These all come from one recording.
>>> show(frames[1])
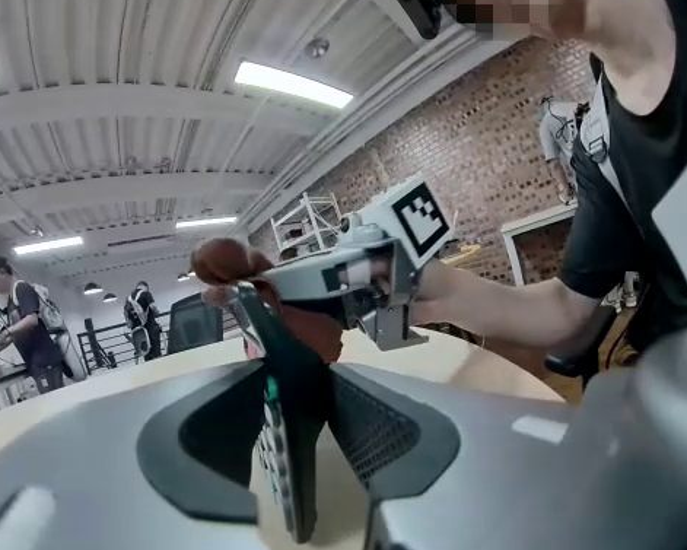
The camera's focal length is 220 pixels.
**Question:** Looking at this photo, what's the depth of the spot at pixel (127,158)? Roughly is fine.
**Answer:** about 6 feet

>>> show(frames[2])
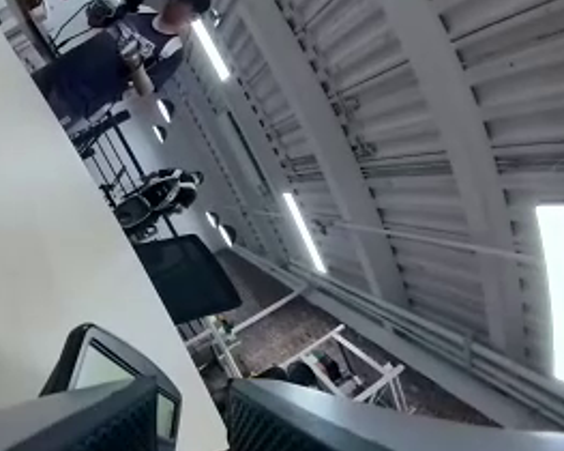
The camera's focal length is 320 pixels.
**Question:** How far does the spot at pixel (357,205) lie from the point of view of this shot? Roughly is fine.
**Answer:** about 12 feet

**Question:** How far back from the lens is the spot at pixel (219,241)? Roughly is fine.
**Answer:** about 16 feet

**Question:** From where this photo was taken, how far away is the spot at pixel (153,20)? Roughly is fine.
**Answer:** about 4 feet

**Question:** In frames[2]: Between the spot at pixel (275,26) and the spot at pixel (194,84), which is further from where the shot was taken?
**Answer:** the spot at pixel (194,84)

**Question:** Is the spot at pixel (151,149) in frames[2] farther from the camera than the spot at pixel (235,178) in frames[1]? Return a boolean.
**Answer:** true

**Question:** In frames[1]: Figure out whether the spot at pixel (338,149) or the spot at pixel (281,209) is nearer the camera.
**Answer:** the spot at pixel (338,149)

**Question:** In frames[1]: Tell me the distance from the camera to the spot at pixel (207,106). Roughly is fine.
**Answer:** about 5 feet

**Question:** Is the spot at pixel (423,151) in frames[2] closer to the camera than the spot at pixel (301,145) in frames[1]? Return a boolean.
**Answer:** true

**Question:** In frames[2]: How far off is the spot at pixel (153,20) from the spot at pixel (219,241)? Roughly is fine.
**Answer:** about 13 feet

